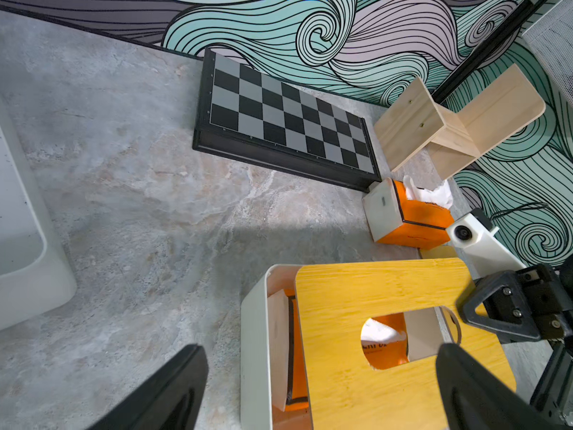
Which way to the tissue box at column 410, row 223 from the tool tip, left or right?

Right.

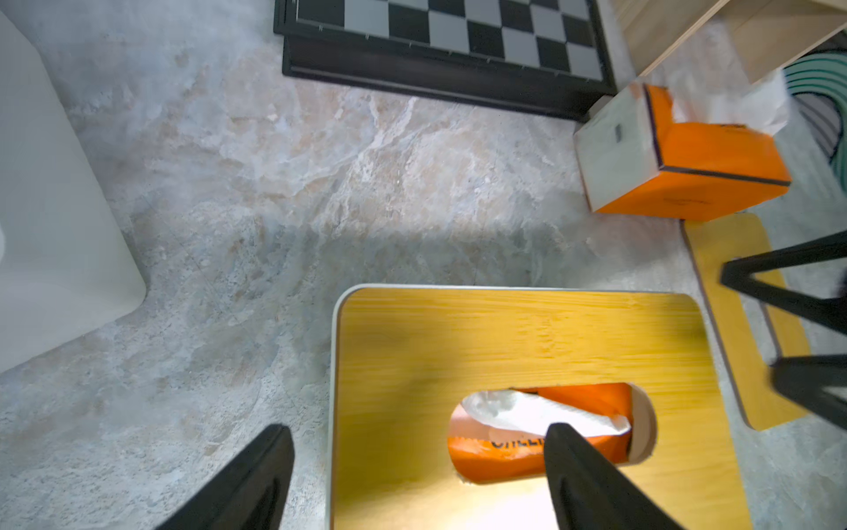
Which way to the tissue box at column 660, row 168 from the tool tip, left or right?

Right.

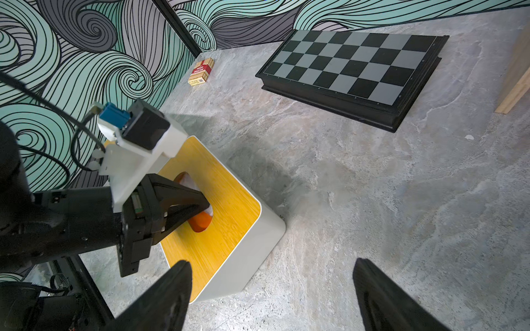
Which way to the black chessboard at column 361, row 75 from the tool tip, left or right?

Right.

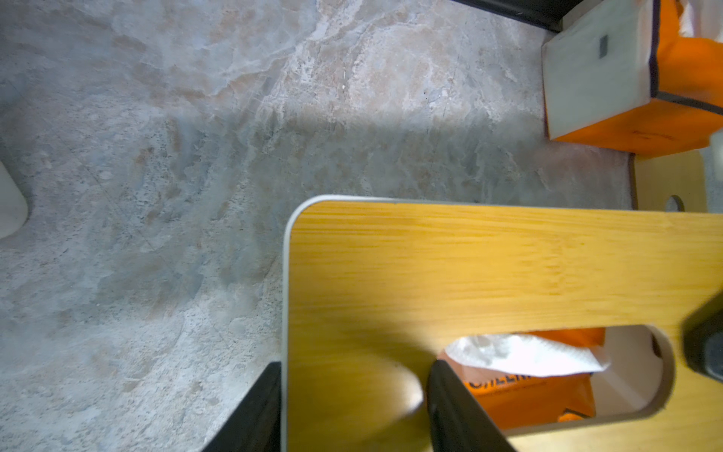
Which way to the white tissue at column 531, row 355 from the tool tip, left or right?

Right.

